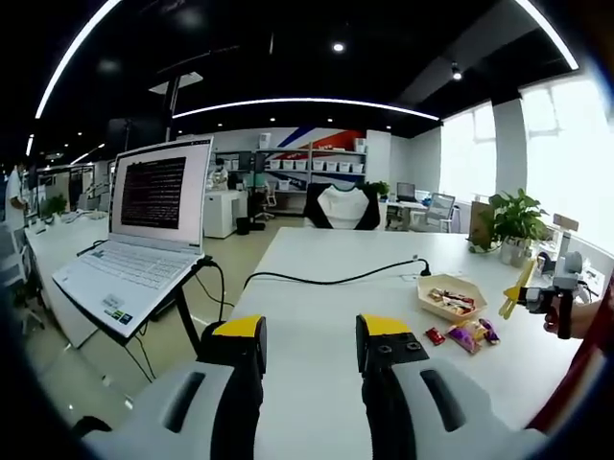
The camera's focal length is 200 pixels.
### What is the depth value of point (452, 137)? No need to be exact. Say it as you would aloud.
two thousand nine hundred seventy-nine millimetres

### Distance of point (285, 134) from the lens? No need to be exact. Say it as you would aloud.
four thousand nine hundred nineteen millimetres

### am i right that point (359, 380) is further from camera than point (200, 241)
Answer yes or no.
no

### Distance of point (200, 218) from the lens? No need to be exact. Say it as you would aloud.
three hundred fifty-two millimetres

